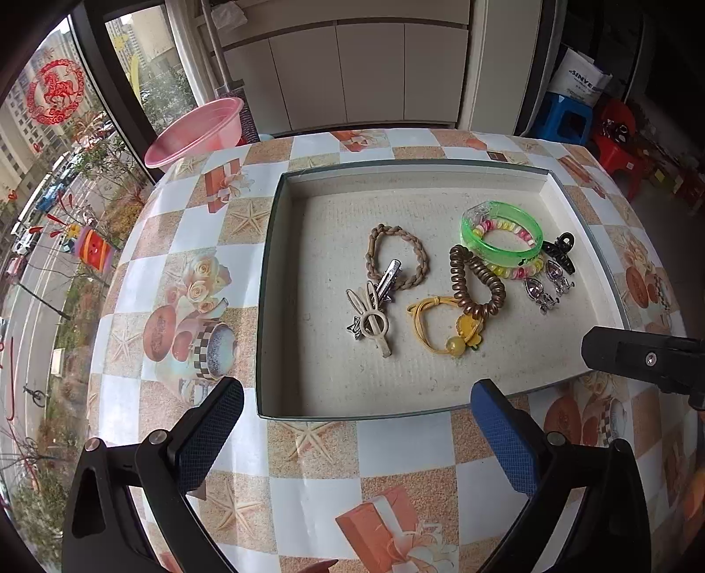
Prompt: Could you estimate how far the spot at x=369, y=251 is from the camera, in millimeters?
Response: 211 mm

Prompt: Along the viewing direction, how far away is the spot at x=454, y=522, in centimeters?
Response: 12.9 cm

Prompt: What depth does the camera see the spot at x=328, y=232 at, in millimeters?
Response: 233 mm

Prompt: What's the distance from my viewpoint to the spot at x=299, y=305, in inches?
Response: 8.0 in

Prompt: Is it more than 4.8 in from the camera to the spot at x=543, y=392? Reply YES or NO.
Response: YES

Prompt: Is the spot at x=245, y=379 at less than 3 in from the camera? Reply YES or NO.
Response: NO

